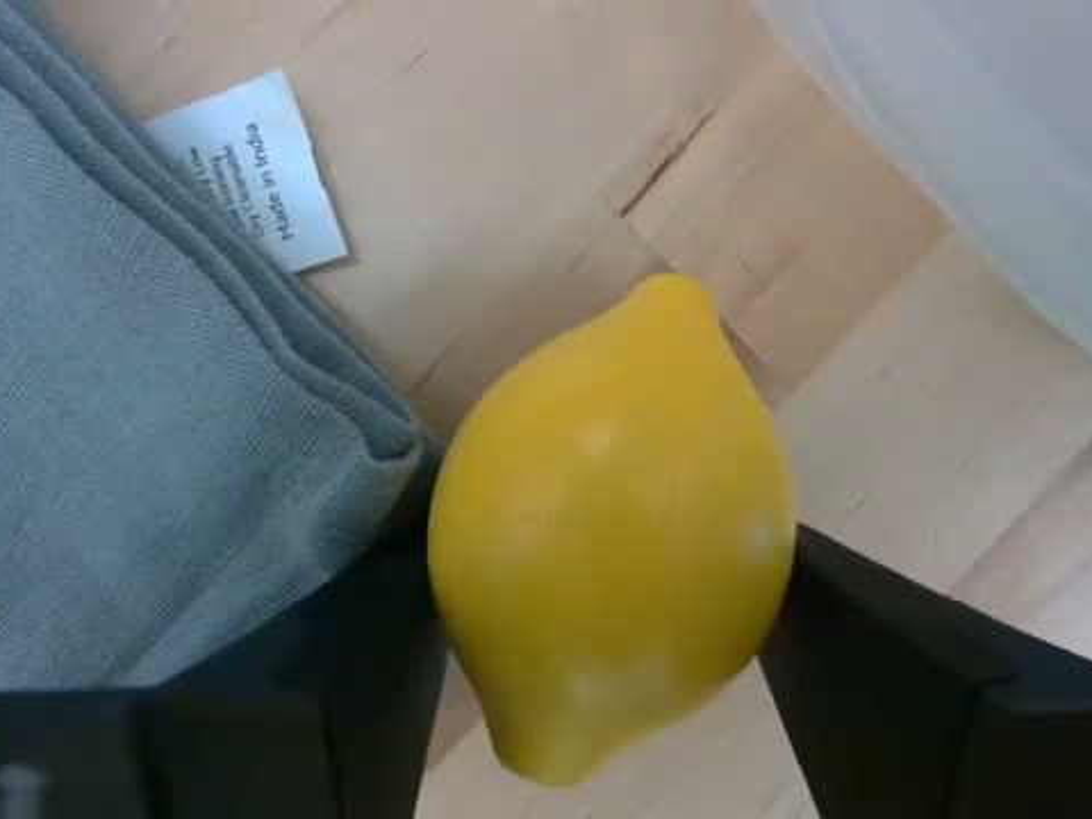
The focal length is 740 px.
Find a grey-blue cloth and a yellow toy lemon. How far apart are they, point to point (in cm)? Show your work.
Grey-blue cloth: pixel (112, 447), depth: about 8.8 cm
Yellow toy lemon: pixel (613, 526), depth: about 7.4 cm
Gap in the image plane: about 5.9 cm
Depth gap = 8.8 - 7.4 = 1.4 cm
Total distance = sqrt(gap in the image plane^2 + depth gap^2) = sqrt(5.9^2 + 1.4^2) = 6.1 cm
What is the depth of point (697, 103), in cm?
10.7
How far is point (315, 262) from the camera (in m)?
0.10
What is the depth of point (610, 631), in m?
0.07
